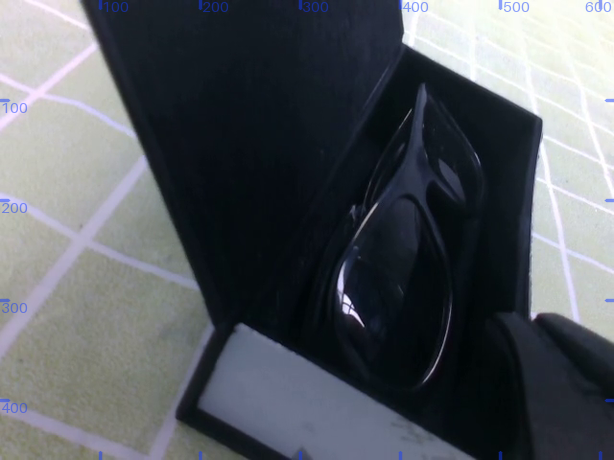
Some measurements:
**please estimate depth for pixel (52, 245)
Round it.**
Around 15 cm

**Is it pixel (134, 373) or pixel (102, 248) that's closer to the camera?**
Pixel (134, 373)

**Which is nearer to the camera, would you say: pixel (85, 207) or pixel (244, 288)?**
Pixel (244, 288)

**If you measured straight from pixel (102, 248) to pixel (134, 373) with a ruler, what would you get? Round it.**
Around 4 cm

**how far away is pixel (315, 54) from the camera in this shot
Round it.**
Around 14 cm

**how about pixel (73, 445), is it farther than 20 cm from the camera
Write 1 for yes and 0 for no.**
0

